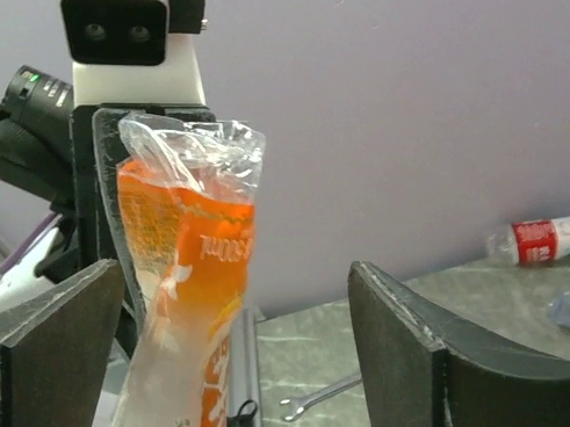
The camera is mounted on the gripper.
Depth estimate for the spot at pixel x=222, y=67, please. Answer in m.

Seen from the camera, the spot at pixel x=222, y=67 lies at a depth of 0.598 meters.

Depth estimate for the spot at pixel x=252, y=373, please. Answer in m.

Seen from the camera, the spot at pixel x=252, y=373 lies at a depth of 0.780 meters.

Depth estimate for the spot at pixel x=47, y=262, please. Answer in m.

Seen from the camera, the spot at pixel x=47, y=262 lies at a depth of 0.336 meters.

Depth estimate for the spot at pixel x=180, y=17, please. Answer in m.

Seen from the camera, the spot at pixel x=180, y=17 lies at a depth of 0.218 meters.

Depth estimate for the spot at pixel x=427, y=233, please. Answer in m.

Seen from the camera, the spot at pixel x=427, y=233 lies at a depth of 0.807 meters.

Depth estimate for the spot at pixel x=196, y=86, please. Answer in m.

Seen from the camera, the spot at pixel x=196, y=86 lies at a depth of 0.234 meters.

